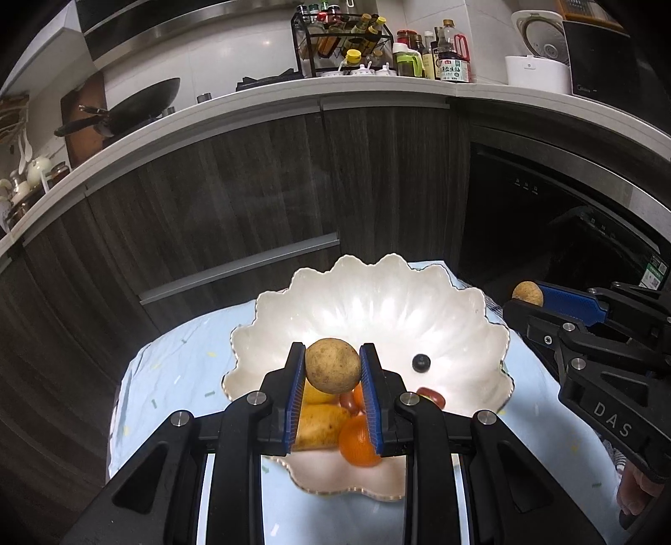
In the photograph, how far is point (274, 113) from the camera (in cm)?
43.8

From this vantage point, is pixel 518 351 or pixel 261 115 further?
pixel 261 115

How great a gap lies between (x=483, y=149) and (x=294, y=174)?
48.9cm

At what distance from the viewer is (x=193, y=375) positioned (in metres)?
0.30

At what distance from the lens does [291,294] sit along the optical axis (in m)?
0.32

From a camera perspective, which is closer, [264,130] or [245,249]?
[264,130]

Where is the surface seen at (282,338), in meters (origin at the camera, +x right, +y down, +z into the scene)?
(-0.060, 0.063, 0.302)

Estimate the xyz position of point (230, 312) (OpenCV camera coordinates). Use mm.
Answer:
(-165, 43, 392)

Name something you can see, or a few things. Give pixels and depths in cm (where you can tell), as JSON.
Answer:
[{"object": "rice cooker", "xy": [537, 54]}, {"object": "dark berry", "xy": [421, 362], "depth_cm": 26.2}, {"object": "cloth", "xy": [176, 369], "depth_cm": 30.5}]

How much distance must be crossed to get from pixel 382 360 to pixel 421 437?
0.24 metres

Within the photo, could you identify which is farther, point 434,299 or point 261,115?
point 261,115

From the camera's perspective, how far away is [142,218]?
1.515 feet

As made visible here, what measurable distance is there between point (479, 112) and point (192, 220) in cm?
75.6

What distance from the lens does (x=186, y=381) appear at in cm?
28.9

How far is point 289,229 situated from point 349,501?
561 mm

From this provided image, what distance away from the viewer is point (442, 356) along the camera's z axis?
271mm

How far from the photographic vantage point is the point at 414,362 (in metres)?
0.27

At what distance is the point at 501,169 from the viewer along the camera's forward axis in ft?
1.60
